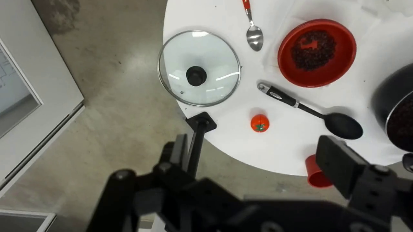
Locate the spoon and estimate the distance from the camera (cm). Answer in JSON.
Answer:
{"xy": [255, 36], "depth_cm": 61.3}

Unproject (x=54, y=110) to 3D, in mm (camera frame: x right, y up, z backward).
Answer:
(-981, 35, -1534)

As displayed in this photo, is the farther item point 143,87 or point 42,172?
point 42,172

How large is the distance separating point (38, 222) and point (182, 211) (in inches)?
143.61

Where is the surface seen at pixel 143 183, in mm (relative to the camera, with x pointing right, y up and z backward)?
(-29, -31, -108)

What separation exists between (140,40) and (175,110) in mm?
537

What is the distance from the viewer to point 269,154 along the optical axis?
2.827ft

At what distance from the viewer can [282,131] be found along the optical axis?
2.582ft

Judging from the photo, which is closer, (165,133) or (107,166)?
(165,133)

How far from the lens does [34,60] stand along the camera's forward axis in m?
1.402

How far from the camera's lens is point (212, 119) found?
0.798 m

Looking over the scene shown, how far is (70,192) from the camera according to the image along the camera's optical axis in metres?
2.555

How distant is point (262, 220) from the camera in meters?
0.075

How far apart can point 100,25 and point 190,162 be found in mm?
1156

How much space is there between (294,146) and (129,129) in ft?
4.631

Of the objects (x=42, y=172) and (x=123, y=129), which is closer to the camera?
(x=123, y=129)

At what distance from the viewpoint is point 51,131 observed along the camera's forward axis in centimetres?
152.0

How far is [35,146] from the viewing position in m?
1.406
